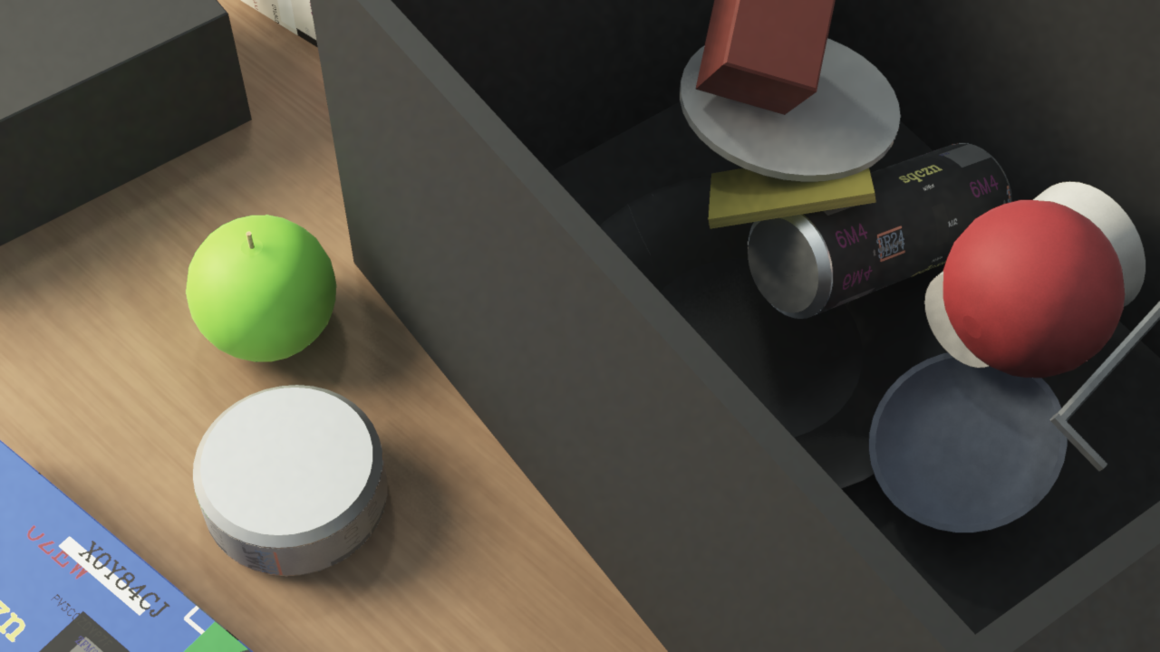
Of the bowl at pixel <965, 445> and the point at <210, 162>, which lies nearer to the camera?
=> bowl at pixel <965, 445>
Quick one: depth of the can at pixel <291, 480>? Answer in mm. Roughly is fine. Just the number.
=> 784
How far does the tile at pixel <780, 196> lie from the point of view of this shot? Answer in mm. Roughly is fine. Just the number.
=> 793
How far is the point at <403, 290> from me, looking through this camera? Answer in mm. Roughly is fine. Just the number.
=> 846
Work out how far the bowl at pixel <965, 445> is from the can at pixel <291, 480>. Answer in mm. Roughly is fine. Just the number.
=> 304
